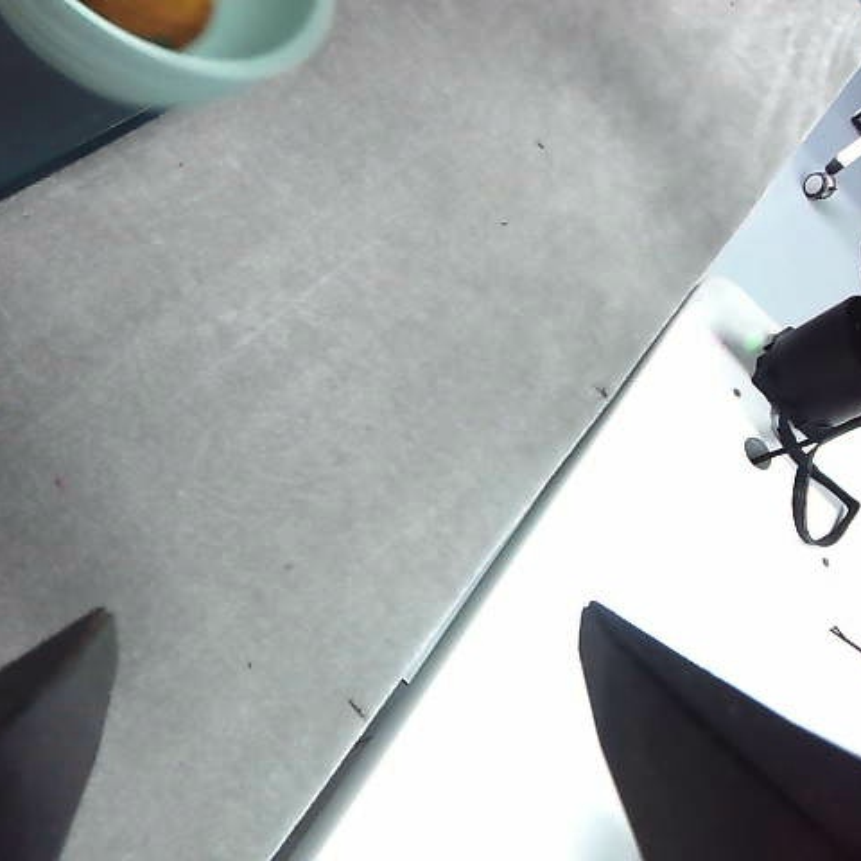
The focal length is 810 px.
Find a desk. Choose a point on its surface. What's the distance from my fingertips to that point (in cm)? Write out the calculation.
Where the fingertips would meet: at (357, 627), depth ≈ 12.3 cm
Desk: at (304, 359), depth ≈ 36.2 cm
Ahead = object depth − fingertip depth = 36.2 − 12.3 = 23.9 cm
Right of the fingertips ≈ -2.2 cm
Down from the fingertips ≈ -6.2 cm
Distance = √(ahead² + right² + down²) = √(23.9² + (-2.2)² + (-6.2)²) = 24.8 cm
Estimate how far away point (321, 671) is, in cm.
31.3
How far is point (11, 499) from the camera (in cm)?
28.9
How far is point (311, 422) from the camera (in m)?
0.352
